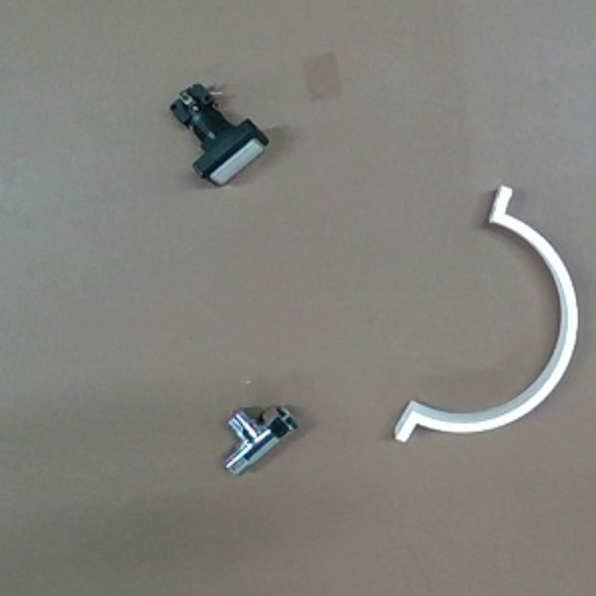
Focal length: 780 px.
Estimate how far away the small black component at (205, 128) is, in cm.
52.8
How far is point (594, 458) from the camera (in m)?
0.585
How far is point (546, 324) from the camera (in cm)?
57.0
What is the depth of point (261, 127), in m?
0.550
